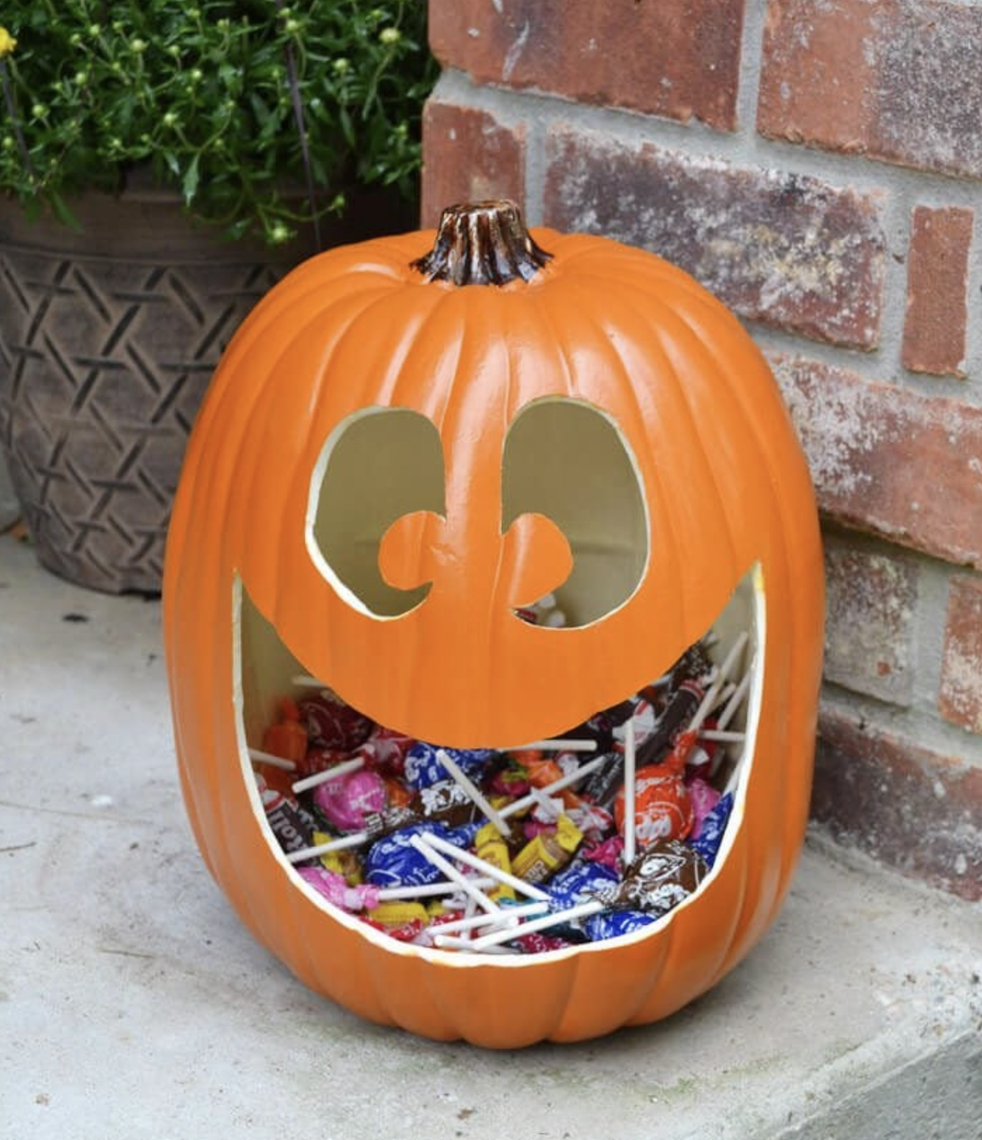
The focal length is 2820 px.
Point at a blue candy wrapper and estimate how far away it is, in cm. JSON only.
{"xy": [407, 859], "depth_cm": 127.8}
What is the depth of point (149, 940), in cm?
130.3
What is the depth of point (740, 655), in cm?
135.3
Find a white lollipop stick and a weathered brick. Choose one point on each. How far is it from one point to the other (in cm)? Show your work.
White lollipop stick: at (531, 926), depth ≈ 121.4 cm
Weathered brick: at (729, 230), depth ≈ 132.2 cm
Gap in the image plane ≈ 32.6 cm
Depth gap = 132.2 - 121.4 = 10.8 cm
Straight-line distance = √(gap in the image plane² + depth gap²) = √(32.6² + 10.8²) = 34.3 cm
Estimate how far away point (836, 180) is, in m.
1.28
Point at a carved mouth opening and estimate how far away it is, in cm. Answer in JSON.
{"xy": [720, 771], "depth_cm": 135.0}
